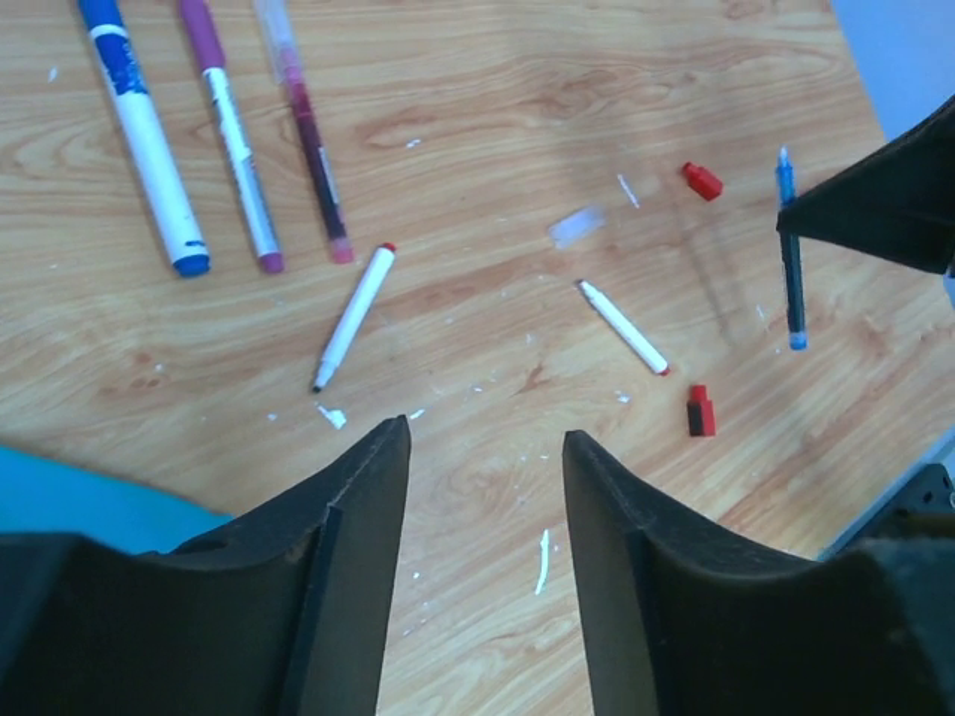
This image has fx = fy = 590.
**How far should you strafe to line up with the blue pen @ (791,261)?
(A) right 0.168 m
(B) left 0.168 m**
A

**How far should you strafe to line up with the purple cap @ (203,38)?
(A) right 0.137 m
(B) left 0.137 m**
B

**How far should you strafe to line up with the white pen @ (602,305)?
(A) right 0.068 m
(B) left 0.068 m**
A

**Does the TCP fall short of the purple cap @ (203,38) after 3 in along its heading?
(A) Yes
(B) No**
A

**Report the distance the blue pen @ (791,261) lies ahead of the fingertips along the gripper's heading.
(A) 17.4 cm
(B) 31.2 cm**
A

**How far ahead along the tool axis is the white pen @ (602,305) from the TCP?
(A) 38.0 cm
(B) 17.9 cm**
B

